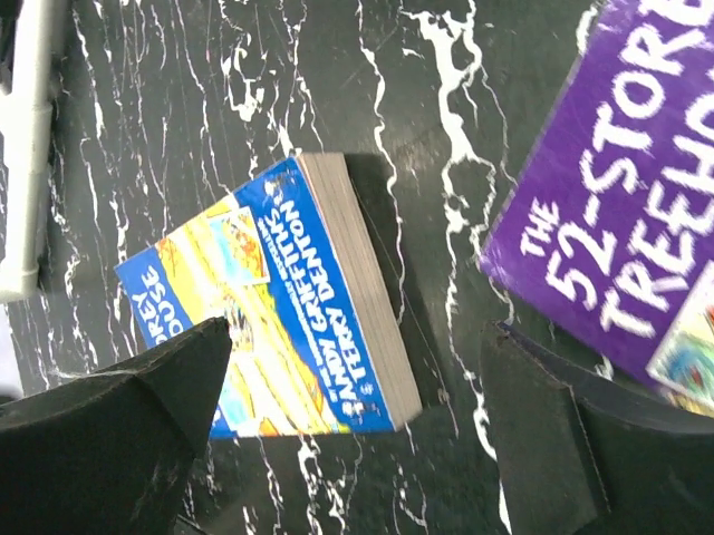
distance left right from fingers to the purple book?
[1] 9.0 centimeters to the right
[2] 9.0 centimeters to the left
1
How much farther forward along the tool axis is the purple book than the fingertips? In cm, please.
1.1 centimeters
